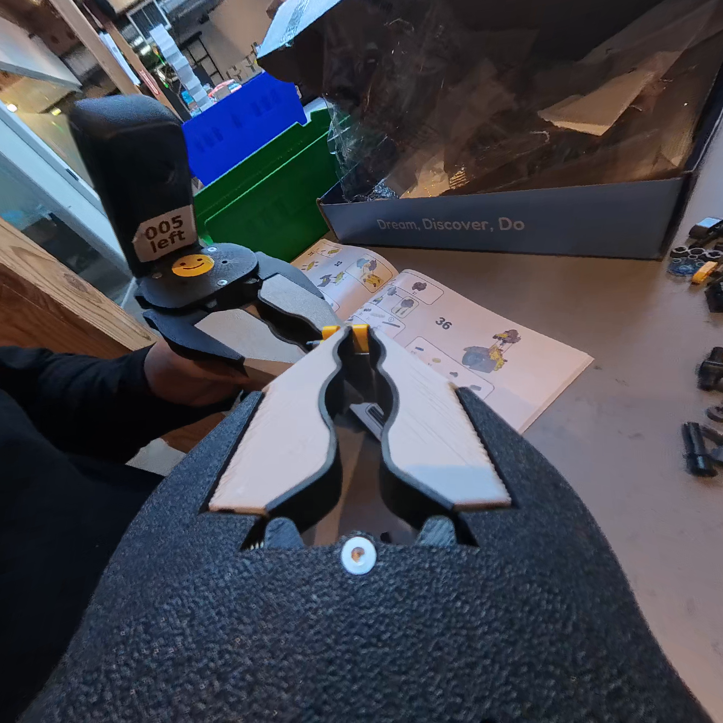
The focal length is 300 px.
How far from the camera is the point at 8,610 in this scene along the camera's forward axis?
0.146 m

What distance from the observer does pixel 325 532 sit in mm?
182

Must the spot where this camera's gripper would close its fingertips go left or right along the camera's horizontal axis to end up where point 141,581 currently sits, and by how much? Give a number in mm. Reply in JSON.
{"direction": "left", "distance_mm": 37}

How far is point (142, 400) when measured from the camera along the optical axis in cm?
25.5

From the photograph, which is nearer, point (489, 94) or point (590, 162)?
point (590, 162)

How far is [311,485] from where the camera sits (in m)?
0.067

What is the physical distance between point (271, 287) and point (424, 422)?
0.480 feet

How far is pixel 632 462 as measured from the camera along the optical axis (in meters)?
0.143

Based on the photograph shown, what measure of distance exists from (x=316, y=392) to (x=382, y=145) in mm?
310

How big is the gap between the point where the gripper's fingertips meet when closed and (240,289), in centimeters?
9.5

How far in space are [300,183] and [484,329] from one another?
30.9 centimetres

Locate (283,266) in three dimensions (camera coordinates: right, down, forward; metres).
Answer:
(-0.053, -0.065, 0.208)

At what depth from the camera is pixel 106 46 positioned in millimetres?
3175

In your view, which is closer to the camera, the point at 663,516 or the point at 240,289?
the point at 663,516

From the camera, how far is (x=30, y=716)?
0.128 ft

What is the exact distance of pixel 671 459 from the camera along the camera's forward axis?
13.8 centimetres

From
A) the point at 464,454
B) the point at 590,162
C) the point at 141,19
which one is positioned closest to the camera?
the point at 464,454

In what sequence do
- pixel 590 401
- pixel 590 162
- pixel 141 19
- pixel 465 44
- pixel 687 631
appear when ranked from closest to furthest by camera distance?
pixel 687 631 → pixel 590 401 → pixel 590 162 → pixel 465 44 → pixel 141 19

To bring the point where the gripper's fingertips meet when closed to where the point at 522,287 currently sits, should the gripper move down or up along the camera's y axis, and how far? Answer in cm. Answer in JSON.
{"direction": "up", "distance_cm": 4.3}

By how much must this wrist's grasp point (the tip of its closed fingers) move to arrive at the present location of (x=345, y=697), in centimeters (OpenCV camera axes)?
(-0.2, 5.6, -11.5)

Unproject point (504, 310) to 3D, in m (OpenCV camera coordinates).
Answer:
(0.107, -0.038, 0.228)

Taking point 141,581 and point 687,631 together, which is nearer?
point 141,581

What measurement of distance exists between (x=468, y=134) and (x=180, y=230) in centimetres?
25.2

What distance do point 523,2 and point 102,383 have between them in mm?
453

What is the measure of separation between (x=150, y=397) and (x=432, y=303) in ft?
0.808

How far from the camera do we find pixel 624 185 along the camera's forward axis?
180 millimetres

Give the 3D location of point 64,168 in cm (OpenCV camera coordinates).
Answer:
(-349.1, -226.9, 356.6)
